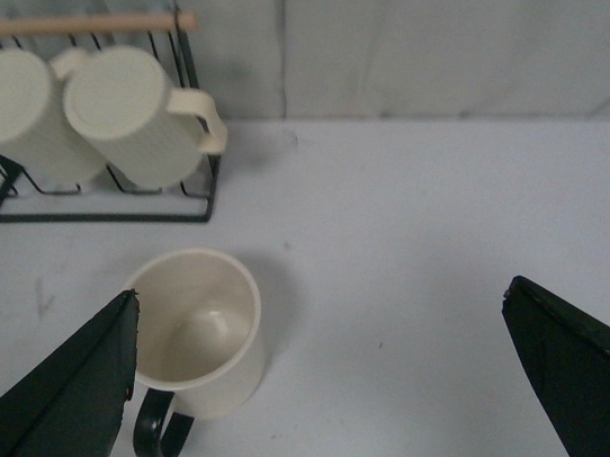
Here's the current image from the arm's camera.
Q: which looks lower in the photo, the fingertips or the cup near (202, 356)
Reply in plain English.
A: In the photo, the cup near (202, 356) appears lower than the fingertips.
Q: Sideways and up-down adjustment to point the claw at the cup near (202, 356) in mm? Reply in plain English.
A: 58 millimeters left and 214 millimeters down in the end effector's frame.
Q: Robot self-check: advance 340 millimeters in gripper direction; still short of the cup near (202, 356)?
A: no
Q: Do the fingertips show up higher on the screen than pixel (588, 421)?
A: Yes.
